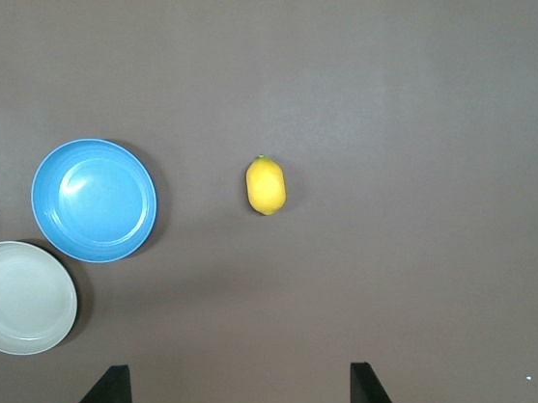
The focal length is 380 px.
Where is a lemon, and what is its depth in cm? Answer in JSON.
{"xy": [265, 174], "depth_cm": 55.8}
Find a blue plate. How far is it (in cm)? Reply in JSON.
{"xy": [93, 190], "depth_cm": 60.7}
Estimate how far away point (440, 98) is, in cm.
59.4
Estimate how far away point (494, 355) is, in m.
0.673
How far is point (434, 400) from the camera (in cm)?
68.8
